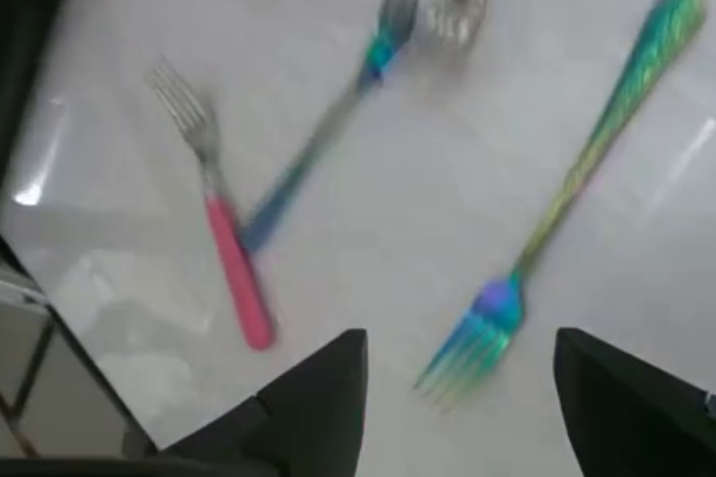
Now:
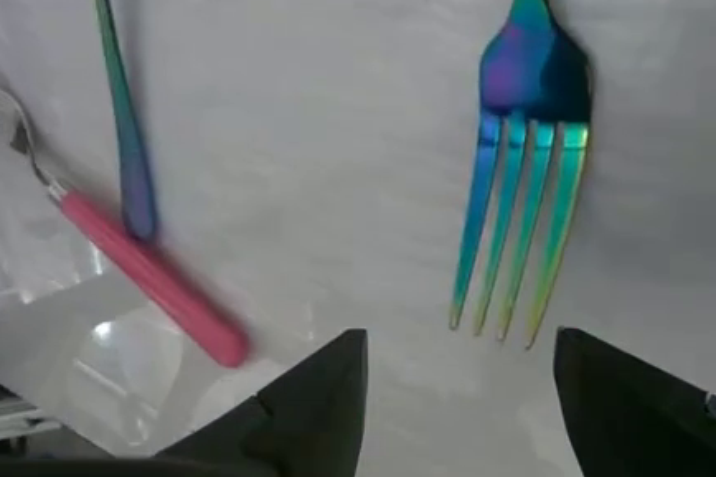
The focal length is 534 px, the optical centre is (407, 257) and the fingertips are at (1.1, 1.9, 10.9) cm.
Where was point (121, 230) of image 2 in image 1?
[234, 235]
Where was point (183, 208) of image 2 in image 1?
[284, 247]
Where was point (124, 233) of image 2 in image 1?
[235, 238]
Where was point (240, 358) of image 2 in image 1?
[264, 345]
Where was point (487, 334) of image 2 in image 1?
[430, 402]
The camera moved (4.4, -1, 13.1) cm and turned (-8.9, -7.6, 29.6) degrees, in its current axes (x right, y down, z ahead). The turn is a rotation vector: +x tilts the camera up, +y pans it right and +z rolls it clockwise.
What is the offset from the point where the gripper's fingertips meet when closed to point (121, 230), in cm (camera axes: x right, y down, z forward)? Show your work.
In image 1: (234, 235)
Lens distortion: small
Without the rotation = (234, 235) rotated by (8.9, 7.6, -29.6) degrees = (296, 226)
Disparity in x = 296 - 121 = 175 px
Pixels from centre = 296 - 407 = -111 px
Depth = (focal length · move right - pixels from centre · move ahead) / disparity = (534 · 4.4 - (-111) · 13.1) / 175 = (2349.6 - (-1454.1)) / 175 = 3803.7 / 175 = 21.7 cm
Right of the camera = (x - centre x) · depth / focal length = (121 - 407) · 21.7 / 534 = -11.6 cm
Down from the camera = (y - centre y) · depth / focal length = (230 - 257) · 21.7 / 534 = -1.1 cm
Offset = (right, down, depth) - fingertips = (-11.6, -1.1, 21.7) - (1.1, 1.9, 10.9) = (-12.7, -3.0, 10.8) cm
Is that point where the fingertips would close? no
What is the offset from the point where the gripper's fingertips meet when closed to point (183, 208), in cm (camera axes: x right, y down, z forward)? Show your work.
In image 1: (284, 247)
Lens distortion: small
Without the rotation = (284, 247) rotated by (8.9, 7.6, -29.6) degrees = (343, 212)
Disparity in x = 343 - 183 = 160 px
Pixels from centre = 343 - 407 = -64 px
Depth = (focal length · move right - pixels from centre · move ahead) / disparity = (534 · 4.4 - (-64) · 13.1) / 160 = (2349.6 - (-838.4)) / 160 = 3188 / 160 = 19.9 cm
Right of the camera = (x - centre x) · depth / focal length = (183 - 407) · 19.9 / 534 = -8.3 cm
Down from the camera = (y - centre y) · depth / focal length = (208 - 257) · 19.9 / 534 = -1.8 cm
Offset = (right, down, depth) - fingertips = (-8.3, -1.8, 19.9) - (1.1, 1.9, 10.9) = (-9.4, -3.7, 9.0) cm
Is that point where the fingertips would close? no
